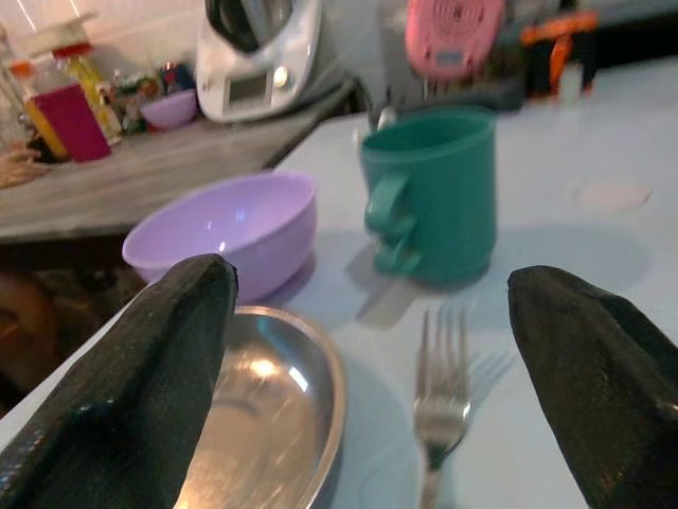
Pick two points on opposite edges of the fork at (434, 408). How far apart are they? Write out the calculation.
True size ≈ 2.5 cm
Edge pixels: (413, 408), (470, 408)
Apparent size = 470 − 413 = 57 px
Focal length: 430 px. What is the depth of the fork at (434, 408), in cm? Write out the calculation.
Depth = focal length × true size / apparent size = 430 × 2.5 / 57 = 18.9 cm
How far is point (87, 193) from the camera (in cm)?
73.7
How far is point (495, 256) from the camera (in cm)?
29.2
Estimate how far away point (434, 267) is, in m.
0.240
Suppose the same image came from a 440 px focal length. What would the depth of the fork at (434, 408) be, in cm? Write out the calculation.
Depth = focal length × true size / apparent size = 440 × 2.5 / 57 = 19.3 cm
